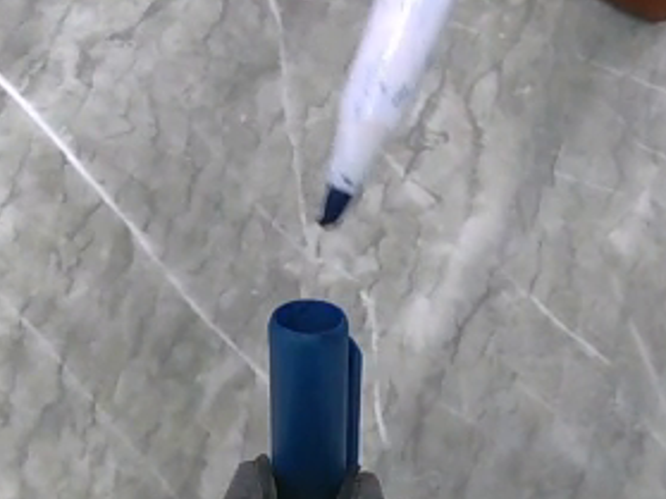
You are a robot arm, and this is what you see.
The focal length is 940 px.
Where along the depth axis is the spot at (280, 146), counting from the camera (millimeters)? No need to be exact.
291 mm

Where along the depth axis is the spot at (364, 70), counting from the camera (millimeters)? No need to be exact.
107 mm

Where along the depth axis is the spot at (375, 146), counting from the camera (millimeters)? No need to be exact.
110 mm

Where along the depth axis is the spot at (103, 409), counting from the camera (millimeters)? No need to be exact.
256 mm

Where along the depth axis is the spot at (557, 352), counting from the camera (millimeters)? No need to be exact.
271 mm

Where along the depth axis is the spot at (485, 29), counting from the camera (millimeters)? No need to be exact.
313 mm

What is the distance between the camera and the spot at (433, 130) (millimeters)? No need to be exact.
297 mm

